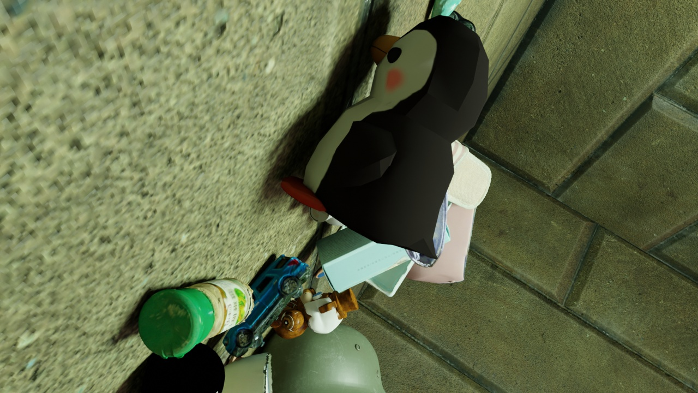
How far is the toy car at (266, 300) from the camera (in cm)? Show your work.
Edge pixels: (300, 260), (228, 353)
True span ~ 12.5 cm
Span in the image = sqrt((300 - 228)**2 + (353 - 260)**2) = 118 px
Focal length ~ 500 px
Depth = focal length * true span / span in the image = 500 * 12.5 / 118 = 53.0 cm
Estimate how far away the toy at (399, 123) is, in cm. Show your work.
Edge pixels: (442, 15), (372, 241)
True span ~ 19.8 cm
Span in the image = sqrt((442 - 372)**2 + (241 - 15)**2) = 237 px
Depth = focal length * true span / span in the image = 500 * 19.8 / 237 = 41.8 cm
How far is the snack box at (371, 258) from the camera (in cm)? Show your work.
Edge pixels: (317, 242), (406, 275)
True span ~ 13.0 cm
Span in the image = sqrt((406 - 317)**2 + (275 - 242)**2) = 95 px
Depth = focal length * true span / span in the image = 500 * 13.0 / 95 = 68.4 cm
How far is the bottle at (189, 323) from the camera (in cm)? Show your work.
Edge pixels: (143, 343), (245, 284)
True span ~ 8.4 cm
Span in the image = sqrt((245 - 143)**2 + (343 - 284)**2) = 118 px
Depth = focal length * true span / span in the image = 500 * 8.4 / 118 = 35.6 cm
